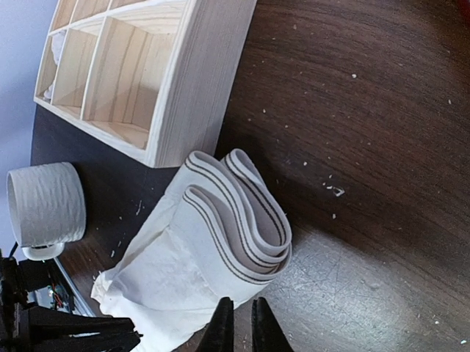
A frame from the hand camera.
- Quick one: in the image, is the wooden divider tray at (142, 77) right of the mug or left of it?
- right
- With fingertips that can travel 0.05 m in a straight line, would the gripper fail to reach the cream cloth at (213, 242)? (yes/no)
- no
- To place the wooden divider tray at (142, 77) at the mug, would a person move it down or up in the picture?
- down
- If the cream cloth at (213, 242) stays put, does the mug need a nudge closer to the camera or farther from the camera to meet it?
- closer
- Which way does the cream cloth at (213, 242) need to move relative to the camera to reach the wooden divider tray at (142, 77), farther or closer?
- farther
